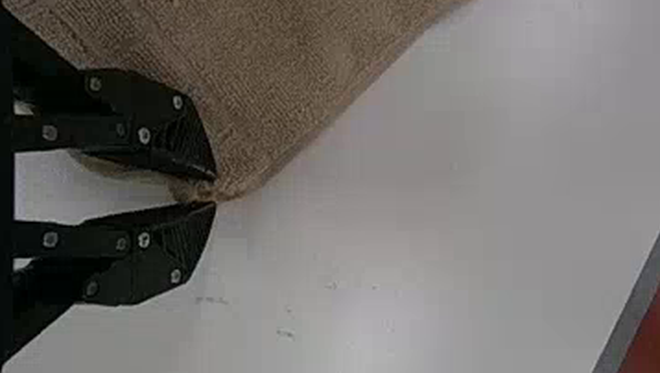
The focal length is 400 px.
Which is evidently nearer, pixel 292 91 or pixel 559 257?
pixel 292 91

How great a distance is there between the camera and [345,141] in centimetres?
22.7

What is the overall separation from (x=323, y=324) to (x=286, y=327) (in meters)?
0.022

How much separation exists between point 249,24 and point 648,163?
0.326 m

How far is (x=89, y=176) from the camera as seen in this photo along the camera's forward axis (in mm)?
189

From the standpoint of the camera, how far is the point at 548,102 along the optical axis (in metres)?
0.272

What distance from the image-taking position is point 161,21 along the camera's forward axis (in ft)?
0.594

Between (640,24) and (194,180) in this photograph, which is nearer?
(194,180)

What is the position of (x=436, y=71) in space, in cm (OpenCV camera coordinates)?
(6.5, -7.0, 24.1)

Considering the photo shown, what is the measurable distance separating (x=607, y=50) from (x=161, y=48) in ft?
0.988

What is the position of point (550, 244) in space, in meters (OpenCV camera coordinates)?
(0.164, 0.043, 0.290)

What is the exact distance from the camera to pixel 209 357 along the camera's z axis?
21.8 centimetres

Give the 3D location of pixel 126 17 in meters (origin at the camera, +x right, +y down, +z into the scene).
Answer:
(-0.088, -0.073, 0.176)

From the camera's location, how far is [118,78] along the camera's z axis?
142 millimetres

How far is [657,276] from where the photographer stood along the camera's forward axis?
1.622m

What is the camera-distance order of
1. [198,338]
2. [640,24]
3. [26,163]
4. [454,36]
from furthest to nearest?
[640,24]
[454,36]
[198,338]
[26,163]

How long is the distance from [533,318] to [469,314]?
0.202ft

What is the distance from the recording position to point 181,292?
209 mm

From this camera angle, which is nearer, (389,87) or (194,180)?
(194,180)

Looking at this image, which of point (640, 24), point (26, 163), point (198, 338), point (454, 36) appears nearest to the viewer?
point (26, 163)

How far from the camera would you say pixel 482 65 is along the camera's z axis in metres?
0.250

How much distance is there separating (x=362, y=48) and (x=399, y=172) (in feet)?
0.246

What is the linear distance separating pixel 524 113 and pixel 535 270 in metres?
0.116
